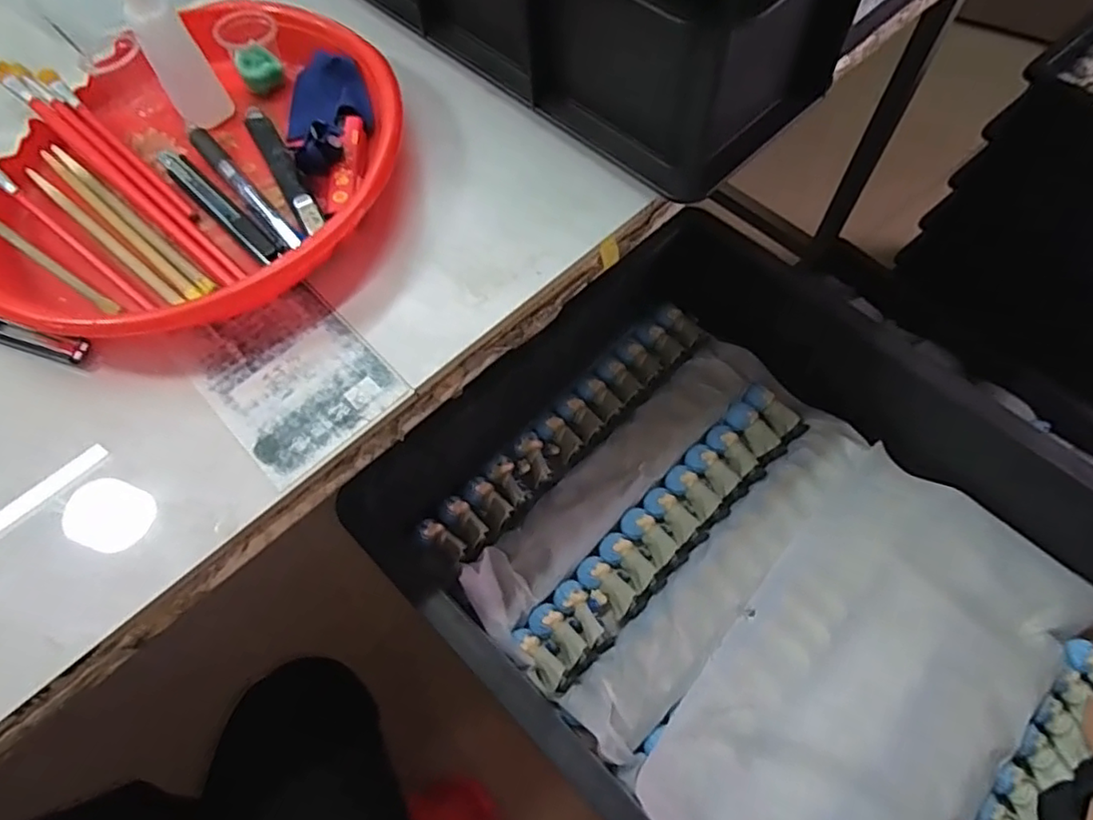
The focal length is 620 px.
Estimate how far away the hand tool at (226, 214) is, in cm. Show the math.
Opposite edges: (161, 151), (274, 260)
Real size across the line of sight ≈ 9.1 cm
Size in the image = sqrt((274 - 161)^2 + (260 - 151)^2) = 157 px
Depth = focal length * real size / size in the image = 620 * 9.1 / 157 = 35.9 cm
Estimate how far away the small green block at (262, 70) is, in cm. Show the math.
Opposite edges: (247, 44), (273, 93)
Real size across the line of sight ≈ 3.7 cm
Size in the image = sqrt((273 - 247)^2 + (93 - 44)^2) = 55 px
Depth = focal length * real size / size in the image = 620 * 3.7 / 55 = 41.7 cm
